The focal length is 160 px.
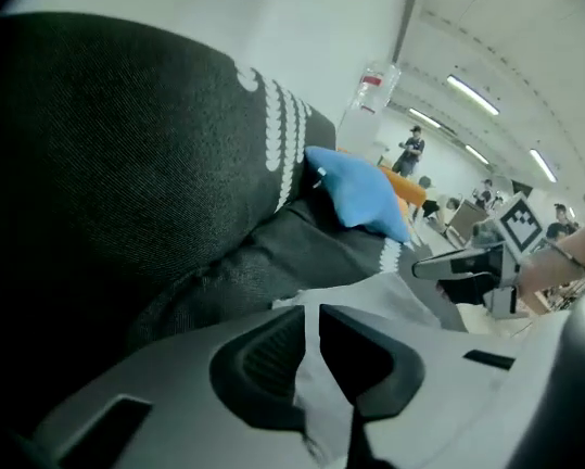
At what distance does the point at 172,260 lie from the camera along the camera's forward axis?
0.16 m

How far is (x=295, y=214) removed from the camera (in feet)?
1.30

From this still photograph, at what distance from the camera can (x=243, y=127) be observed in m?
0.20

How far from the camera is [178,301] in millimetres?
167

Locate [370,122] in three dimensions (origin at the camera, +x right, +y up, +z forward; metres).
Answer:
(0.577, 0.858, 0.998)

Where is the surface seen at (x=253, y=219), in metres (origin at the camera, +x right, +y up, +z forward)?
(-0.074, 0.027, 0.306)

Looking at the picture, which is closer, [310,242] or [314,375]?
[314,375]

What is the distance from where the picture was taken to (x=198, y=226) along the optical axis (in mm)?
186

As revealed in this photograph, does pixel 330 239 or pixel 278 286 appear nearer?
pixel 278 286

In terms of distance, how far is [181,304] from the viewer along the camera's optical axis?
16.6 centimetres

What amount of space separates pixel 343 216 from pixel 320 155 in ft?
0.68

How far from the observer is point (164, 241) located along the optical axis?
0.15 metres

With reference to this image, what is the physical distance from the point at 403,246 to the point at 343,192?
239 millimetres

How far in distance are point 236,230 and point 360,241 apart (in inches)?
11.14

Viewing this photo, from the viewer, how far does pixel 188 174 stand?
15.2cm

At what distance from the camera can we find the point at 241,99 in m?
0.18

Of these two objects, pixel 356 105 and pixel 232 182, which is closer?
pixel 232 182

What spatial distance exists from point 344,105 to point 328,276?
1212 millimetres

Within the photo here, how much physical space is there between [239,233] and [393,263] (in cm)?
34.3

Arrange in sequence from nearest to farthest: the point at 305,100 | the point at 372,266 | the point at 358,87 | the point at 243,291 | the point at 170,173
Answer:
the point at 170,173
the point at 243,291
the point at 372,266
the point at 305,100
the point at 358,87

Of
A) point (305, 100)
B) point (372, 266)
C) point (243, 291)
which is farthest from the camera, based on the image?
point (305, 100)

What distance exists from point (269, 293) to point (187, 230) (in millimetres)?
132

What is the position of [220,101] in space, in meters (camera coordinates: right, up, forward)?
(-0.090, 0.155, 0.155)
